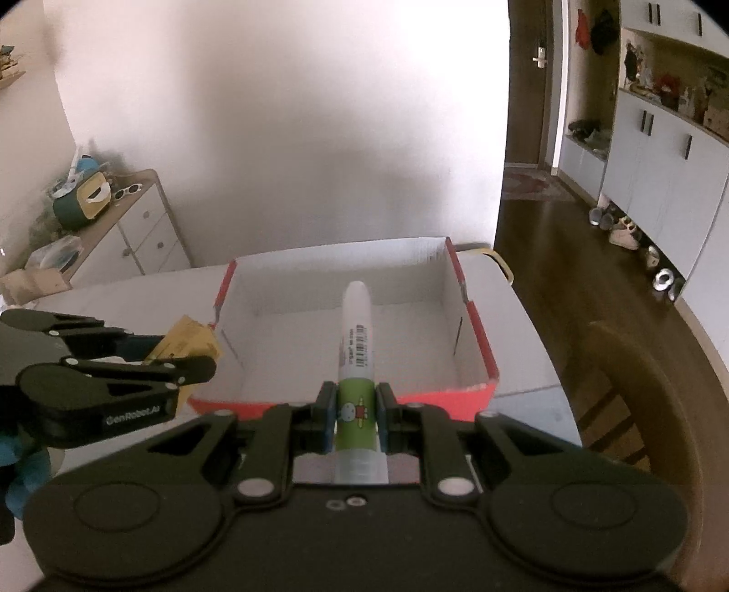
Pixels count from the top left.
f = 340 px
Which object lies further away from the lens, the point at (519, 322) or the point at (537, 130)? Answer in a sentence. Of the point at (519, 322) and the point at (537, 130), the more distant from the viewpoint is the point at (537, 130).
How far is the point at (245, 382) from where the picture was taken (centimeters)? Answer in a sentence. Relative to the camera, the point at (245, 382) sits at a depth of 41.2cm.
Depth ordering question: the point at (443, 57) in front of the point at (122, 164) relative to the camera? (Y/N) Y.
Which one is more in the foreground, the point at (199, 94) or the point at (477, 404)? Answer in a sentence. Weighing the point at (199, 94) against the point at (477, 404) for camera distance, the nearer is the point at (477, 404).
